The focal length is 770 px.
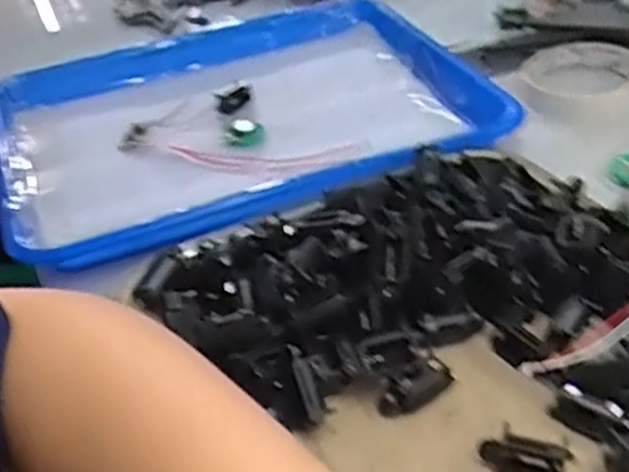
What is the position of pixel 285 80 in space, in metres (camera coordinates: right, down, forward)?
(-0.022, -0.117, 0.577)

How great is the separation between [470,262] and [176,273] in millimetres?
149

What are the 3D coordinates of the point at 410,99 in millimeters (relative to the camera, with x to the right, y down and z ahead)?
(69, -98, 552)

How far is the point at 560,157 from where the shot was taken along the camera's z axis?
0.47 meters

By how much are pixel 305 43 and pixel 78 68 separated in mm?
181

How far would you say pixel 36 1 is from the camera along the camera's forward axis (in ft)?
2.44

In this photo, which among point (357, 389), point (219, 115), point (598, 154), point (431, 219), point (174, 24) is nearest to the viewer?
point (357, 389)

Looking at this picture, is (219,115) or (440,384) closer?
(440,384)

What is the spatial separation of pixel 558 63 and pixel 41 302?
438 millimetres

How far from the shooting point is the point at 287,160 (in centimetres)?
50.1

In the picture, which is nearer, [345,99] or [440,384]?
[440,384]

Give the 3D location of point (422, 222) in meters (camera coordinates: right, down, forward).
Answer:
(0.055, -0.007, 0.391)

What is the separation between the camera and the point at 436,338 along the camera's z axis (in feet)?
1.21

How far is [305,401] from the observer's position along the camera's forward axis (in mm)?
323

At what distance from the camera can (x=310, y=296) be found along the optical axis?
14.43 inches

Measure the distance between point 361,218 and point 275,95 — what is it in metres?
0.20

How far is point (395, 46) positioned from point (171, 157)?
0.668 ft

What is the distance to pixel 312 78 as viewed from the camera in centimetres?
58.0

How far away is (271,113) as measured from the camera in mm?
531

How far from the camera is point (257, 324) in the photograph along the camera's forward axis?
0.35 m

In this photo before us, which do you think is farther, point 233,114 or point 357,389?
point 233,114

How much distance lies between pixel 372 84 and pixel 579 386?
0.30m

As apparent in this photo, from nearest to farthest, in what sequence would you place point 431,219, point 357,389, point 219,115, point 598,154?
point 357,389, point 431,219, point 598,154, point 219,115
